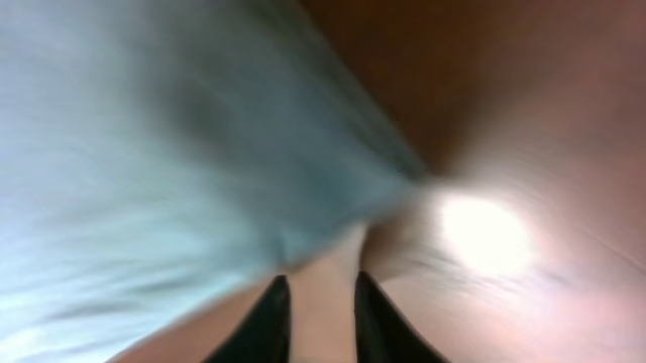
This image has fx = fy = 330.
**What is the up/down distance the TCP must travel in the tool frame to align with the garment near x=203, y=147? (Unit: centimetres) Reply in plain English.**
Roughly 4.4 cm up.

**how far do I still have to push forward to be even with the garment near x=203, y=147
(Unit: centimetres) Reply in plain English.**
Roughly 0.8 cm.

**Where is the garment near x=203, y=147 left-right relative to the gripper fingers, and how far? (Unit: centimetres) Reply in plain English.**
3.0 cm left, more or less.

